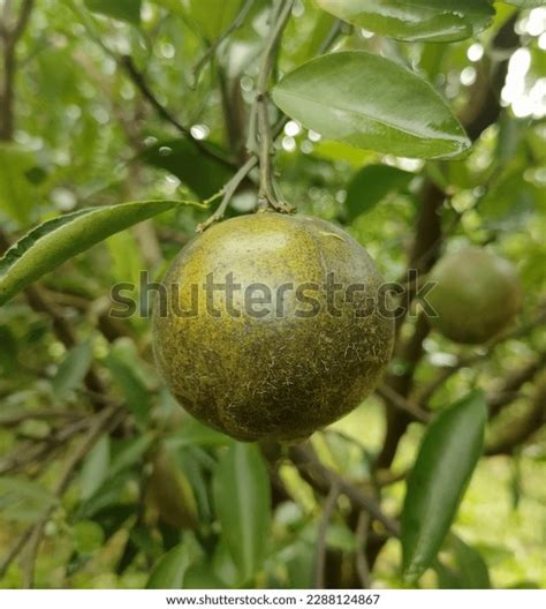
[request] camera to the dark brown branch located at (433, 238) distance pls
[reply] about 60.7 cm
[request] I'm trying to tell which is farther from the camera, pixel (536, 60) or the green leaf located at (371, 106).
[reply] pixel (536, 60)
[request] what is distance of the unripe green fruit located at (278, 332) to the camera
[reply] about 30.9 cm
[request] What depth does the camera see the twig located at (255, 157) at?
[reply] about 33.2 cm
